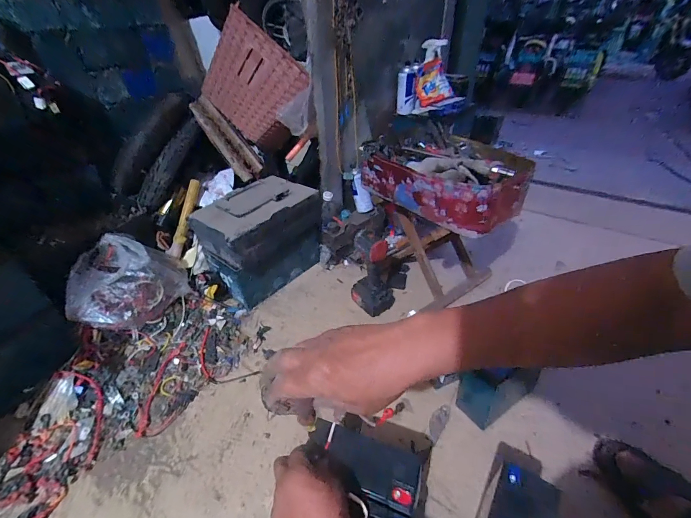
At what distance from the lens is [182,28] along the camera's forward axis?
125.6cm

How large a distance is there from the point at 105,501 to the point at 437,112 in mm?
1379

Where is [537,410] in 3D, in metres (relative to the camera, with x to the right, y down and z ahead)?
(0.427, 0.336, 0.724)

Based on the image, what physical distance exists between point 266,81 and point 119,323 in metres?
0.763

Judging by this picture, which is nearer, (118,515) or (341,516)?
(341,516)

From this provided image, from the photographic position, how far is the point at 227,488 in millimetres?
619

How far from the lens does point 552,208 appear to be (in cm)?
135.6

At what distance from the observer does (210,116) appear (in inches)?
40.55

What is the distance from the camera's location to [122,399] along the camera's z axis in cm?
74.8

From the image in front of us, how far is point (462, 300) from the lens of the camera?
0.973m

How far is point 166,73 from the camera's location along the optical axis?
109.1cm

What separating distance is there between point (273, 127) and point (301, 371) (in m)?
0.841

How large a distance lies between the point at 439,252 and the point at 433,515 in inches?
29.25

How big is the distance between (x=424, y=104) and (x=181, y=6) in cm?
97.2

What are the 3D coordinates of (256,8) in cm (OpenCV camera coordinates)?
(-30.8, -86.7, 112.6)

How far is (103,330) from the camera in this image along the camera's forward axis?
83.3cm

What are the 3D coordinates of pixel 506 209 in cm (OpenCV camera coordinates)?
(35.6, -11.0, 71.6)

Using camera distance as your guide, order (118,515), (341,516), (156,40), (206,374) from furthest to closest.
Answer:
(156,40)
(206,374)
(118,515)
(341,516)

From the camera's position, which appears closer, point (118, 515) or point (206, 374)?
point (118, 515)

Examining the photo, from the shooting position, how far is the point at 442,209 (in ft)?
2.406

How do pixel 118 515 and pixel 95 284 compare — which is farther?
pixel 95 284

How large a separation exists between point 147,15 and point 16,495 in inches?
55.87

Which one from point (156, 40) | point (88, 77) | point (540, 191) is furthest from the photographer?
point (540, 191)
